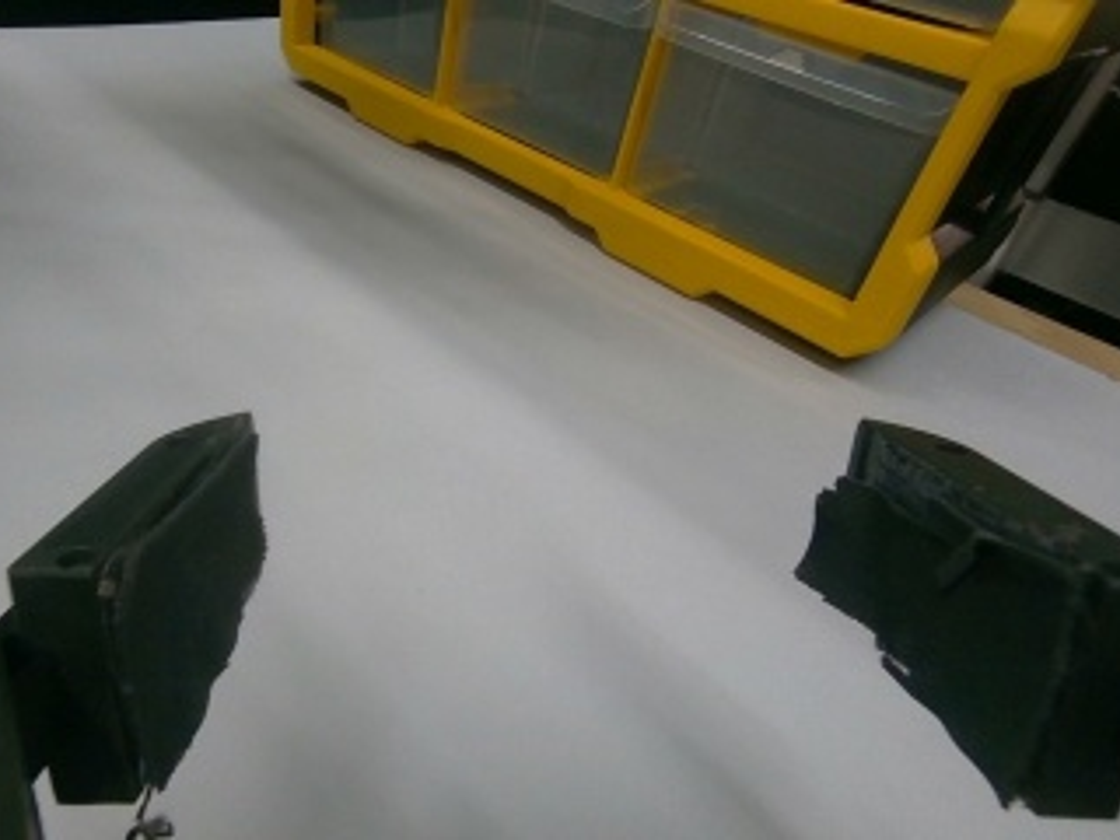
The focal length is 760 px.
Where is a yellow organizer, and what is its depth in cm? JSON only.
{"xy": [747, 131], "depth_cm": 30.0}
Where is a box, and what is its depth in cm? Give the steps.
Position in the image: (796, 131)
Endpoints: (652, 113), (909, 193)
Size in pixels = √((909 − 652)² + (193 − 113)²) = 269 px
True size ≈ 10.9 cm
Depth = focal length × true size / size in pixels = 760 × 10.9 / 269 = 30.8 cm
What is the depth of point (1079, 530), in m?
0.070
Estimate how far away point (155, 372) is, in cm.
24.2
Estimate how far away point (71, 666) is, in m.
0.065
